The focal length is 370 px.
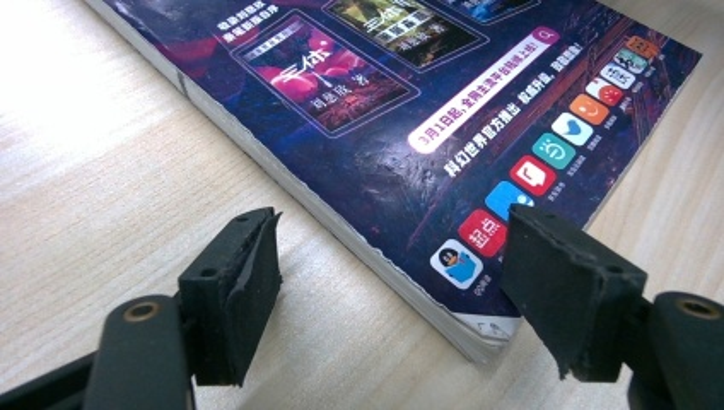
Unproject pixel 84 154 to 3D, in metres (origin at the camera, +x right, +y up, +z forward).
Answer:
(-0.095, 0.017, 0.126)

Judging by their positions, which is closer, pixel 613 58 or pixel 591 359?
pixel 591 359

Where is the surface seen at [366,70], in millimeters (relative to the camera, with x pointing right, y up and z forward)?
(2, 52, 144)

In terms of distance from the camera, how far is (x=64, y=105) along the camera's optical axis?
13.6 cm

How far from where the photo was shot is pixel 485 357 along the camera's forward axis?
0.320 feet

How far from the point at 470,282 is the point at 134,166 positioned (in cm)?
11.5

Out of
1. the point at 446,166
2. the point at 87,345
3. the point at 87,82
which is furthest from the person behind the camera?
the point at 87,82

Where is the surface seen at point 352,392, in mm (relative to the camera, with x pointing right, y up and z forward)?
(-2, -49, 97)

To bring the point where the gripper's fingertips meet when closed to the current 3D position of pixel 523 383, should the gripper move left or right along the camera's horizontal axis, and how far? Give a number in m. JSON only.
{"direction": "right", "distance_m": 0.035}

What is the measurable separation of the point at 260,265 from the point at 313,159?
0.162 ft

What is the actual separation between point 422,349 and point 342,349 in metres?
0.02

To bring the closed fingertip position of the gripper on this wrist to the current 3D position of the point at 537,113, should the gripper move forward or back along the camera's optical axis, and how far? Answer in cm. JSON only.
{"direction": "forward", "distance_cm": 2.5}

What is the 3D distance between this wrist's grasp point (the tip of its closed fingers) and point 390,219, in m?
0.004

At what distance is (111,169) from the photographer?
0.407 ft

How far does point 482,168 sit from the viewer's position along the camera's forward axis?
0.405 feet

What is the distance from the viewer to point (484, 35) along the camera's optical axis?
161 millimetres

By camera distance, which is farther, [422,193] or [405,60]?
[405,60]

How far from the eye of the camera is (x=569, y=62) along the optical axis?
6.14 inches

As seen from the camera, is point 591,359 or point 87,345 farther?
point 87,345

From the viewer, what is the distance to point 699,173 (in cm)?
14.3

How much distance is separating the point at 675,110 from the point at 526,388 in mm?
142

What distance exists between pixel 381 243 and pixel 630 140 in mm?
104

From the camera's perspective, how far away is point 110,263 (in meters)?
0.11

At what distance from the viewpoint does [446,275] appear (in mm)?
102

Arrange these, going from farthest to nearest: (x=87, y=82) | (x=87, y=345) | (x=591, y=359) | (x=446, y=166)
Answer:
(x=87, y=82)
(x=446, y=166)
(x=87, y=345)
(x=591, y=359)

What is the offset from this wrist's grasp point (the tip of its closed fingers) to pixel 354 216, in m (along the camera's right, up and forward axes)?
(-0.012, 0.004, -0.003)

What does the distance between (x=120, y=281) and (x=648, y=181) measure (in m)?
0.18
